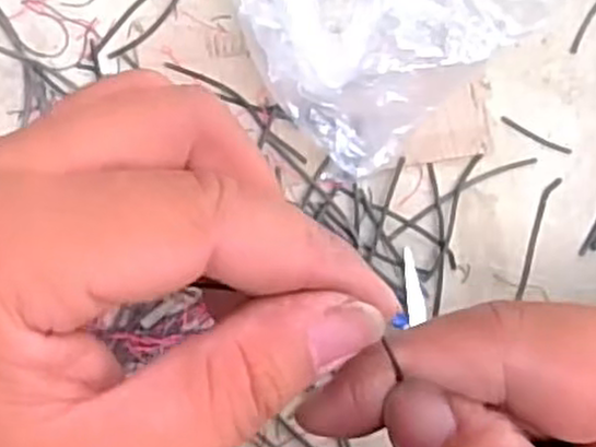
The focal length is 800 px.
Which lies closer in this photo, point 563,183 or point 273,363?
point 273,363

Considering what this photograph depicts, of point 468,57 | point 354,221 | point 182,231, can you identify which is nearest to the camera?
point 182,231

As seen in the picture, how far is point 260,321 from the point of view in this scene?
0.477 ft

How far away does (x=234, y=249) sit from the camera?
5.48 inches

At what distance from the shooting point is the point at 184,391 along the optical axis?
13.8cm

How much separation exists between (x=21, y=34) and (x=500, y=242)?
17.74 inches

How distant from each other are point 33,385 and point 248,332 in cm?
3.8

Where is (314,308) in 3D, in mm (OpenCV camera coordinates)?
(3, 16, 148)

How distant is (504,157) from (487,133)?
1.04 inches

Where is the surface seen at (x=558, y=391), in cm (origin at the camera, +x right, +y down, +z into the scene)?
(4.8, 3.1, 15.2)

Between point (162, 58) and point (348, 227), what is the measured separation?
214 millimetres

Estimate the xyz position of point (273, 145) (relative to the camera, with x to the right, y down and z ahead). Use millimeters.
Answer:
(-21, -67, 682)

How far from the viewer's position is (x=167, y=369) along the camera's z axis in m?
0.139

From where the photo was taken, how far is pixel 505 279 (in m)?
0.711

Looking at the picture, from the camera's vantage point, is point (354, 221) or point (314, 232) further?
point (354, 221)

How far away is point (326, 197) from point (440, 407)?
525 millimetres

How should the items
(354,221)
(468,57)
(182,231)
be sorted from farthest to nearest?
(354,221)
(468,57)
(182,231)

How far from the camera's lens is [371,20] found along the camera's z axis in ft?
1.981

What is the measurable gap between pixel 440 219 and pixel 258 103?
187 millimetres

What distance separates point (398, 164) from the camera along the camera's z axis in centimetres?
69.5

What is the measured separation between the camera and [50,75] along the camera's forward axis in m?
0.652

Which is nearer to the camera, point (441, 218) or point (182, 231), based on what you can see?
point (182, 231)

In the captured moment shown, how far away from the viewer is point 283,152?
682mm
